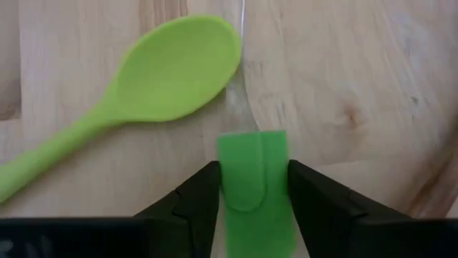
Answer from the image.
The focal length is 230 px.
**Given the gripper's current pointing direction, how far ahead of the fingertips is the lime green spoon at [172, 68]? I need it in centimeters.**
1.8 cm

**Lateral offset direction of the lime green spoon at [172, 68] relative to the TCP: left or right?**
left

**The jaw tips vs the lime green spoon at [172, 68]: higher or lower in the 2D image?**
lower

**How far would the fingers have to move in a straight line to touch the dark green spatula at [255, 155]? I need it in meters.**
0.012 m

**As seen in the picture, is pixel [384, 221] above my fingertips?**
no

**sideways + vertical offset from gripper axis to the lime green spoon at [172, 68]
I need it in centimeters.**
3.8 cm left, 4.5 cm up

